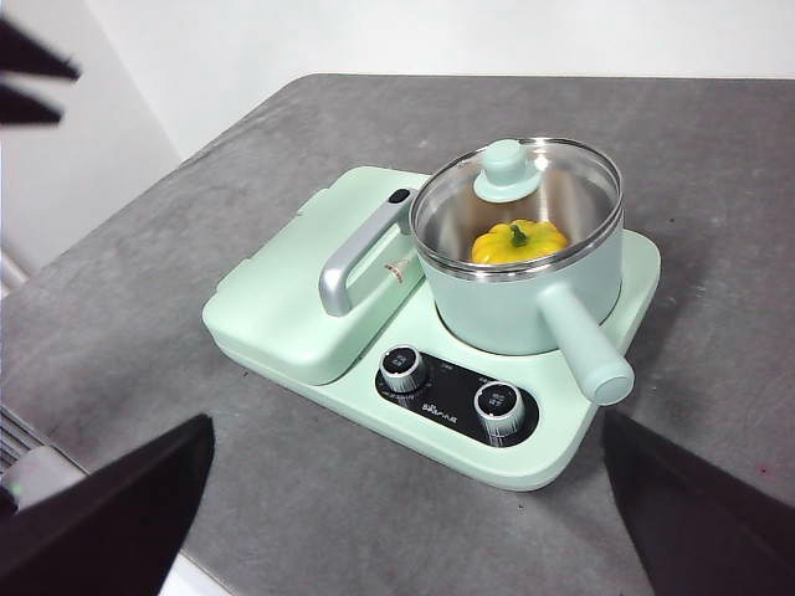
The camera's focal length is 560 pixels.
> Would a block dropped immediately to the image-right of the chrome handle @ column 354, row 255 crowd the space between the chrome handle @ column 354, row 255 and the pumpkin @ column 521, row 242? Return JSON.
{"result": "yes"}
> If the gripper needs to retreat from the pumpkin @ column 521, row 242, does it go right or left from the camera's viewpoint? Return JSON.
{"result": "left"}
